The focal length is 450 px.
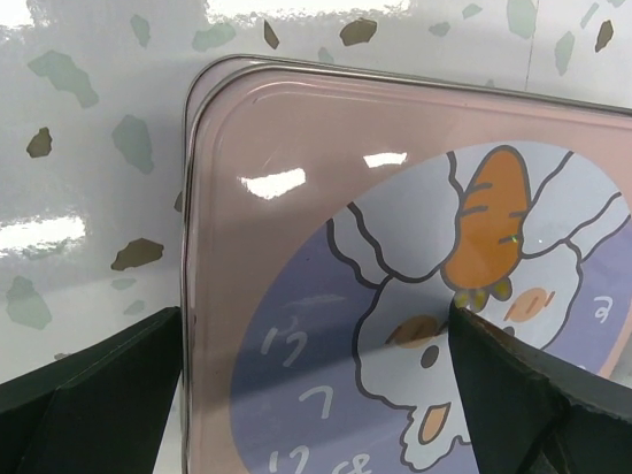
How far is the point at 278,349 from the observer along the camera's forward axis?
129 mm

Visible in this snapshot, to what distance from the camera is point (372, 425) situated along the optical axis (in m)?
0.16

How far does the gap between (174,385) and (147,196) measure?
0.07m

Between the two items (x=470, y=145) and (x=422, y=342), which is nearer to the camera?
(x=470, y=145)

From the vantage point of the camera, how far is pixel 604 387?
7.9 centimetres

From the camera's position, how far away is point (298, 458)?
5.98 inches

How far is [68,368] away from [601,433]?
9.8 centimetres

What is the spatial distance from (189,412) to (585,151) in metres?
0.14

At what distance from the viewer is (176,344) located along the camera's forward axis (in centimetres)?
13.9

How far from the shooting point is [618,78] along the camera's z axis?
199 millimetres

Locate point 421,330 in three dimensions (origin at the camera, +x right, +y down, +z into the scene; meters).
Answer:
(0.035, 0.031, 0.145)

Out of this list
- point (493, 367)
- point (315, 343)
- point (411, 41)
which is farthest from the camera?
point (411, 41)

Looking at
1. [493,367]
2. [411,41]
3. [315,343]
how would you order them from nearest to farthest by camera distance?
1. [493,367]
2. [315,343]
3. [411,41]

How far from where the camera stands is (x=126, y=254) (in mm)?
167

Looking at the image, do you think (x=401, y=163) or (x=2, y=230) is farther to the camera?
(x=2, y=230)

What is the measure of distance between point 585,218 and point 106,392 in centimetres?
14.9

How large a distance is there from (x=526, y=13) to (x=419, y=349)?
5.40 inches

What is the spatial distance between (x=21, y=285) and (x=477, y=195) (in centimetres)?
15.6

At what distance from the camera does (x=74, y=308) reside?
17.0 cm

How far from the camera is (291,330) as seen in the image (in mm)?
127

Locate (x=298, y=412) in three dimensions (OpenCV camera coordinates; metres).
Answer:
(-0.006, 0.056, 0.143)

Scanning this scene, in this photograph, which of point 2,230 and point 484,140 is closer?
point 484,140

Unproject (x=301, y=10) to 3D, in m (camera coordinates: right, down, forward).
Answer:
(-0.005, -0.075, 0.149)
